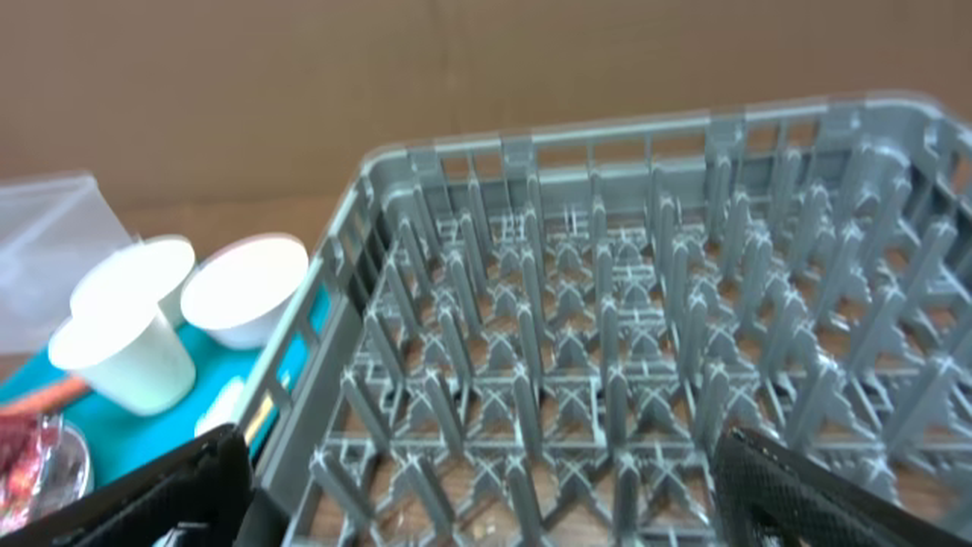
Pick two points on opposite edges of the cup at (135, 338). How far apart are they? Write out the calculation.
Physical size ~ 7.9 cm
Opposite edges: (101, 394), (155, 306)
Size in the image = sqrt((155 - 101)**2 + (394 - 306)**2) = 103 px
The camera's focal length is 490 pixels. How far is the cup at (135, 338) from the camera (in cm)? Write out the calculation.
Depth = focal length * physical size / size in the image = 490 * 7.9 / 103 = 37.6 cm
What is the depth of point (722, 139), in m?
0.445
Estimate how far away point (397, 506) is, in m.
0.323
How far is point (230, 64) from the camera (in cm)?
57.4
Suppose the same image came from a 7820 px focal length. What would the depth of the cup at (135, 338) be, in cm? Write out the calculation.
Depth = focal length * physical size / size in the image = 7820 * 7.9 / 103 = 599.8 cm
